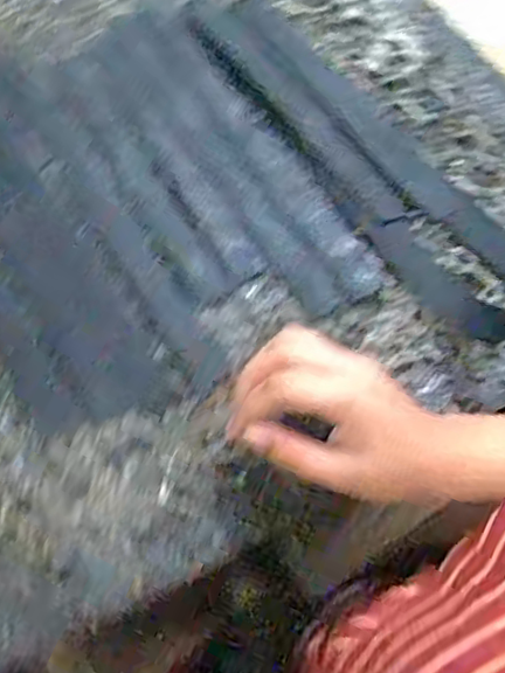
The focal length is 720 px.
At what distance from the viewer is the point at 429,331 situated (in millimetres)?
476

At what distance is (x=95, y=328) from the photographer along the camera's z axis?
0.465 meters

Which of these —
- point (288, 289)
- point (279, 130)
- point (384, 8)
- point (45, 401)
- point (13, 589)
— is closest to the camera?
point (13, 589)

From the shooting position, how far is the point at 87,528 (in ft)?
1.353

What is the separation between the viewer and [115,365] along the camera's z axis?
0.455m

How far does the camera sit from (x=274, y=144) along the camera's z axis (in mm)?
528

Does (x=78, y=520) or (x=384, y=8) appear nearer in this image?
(x=78, y=520)

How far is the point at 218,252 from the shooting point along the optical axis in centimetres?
49.0

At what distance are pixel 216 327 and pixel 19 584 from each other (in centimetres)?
19.2

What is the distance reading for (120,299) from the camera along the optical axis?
1.560 feet

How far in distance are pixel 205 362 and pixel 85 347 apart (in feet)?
0.253

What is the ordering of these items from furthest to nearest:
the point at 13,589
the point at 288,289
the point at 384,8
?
the point at 384,8 → the point at 288,289 → the point at 13,589

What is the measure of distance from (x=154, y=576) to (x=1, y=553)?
3.38 inches

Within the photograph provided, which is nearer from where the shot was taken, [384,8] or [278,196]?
[278,196]

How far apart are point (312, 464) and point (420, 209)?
215 mm

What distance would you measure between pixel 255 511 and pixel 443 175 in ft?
0.897

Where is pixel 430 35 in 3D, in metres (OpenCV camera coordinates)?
(0.143, -0.245, 0.586)

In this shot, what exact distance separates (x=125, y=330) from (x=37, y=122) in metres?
0.194

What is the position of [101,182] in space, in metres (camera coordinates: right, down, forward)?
(-0.111, -0.112, 0.510)

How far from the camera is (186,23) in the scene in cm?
57.4

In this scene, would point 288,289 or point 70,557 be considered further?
point 288,289

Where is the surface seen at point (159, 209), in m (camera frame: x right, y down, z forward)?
(-0.067, -0.090, 0.503)

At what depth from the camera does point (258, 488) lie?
431 millimetres
